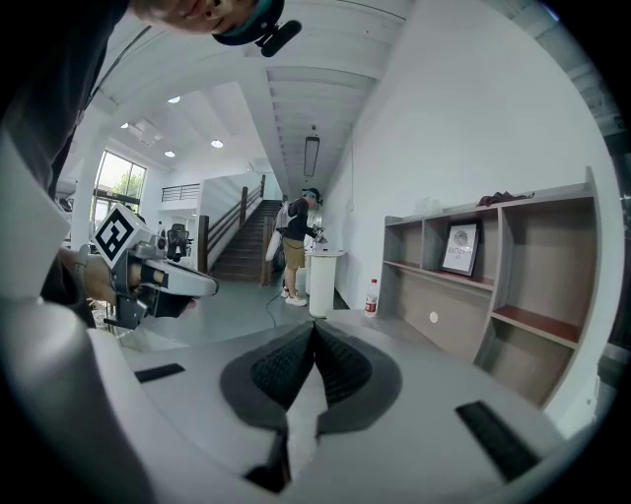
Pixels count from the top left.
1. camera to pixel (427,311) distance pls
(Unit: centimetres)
Around 57.6 cm.
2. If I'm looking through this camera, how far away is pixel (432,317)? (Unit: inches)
It's roughly 21.2 in from the lens.
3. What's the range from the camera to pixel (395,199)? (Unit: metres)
Depth: 0.885 m.
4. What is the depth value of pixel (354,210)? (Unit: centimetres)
Its depth is about 167.4 cm.
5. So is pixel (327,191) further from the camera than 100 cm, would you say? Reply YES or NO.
YES
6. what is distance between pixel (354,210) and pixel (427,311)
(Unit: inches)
roughly 52.8 in
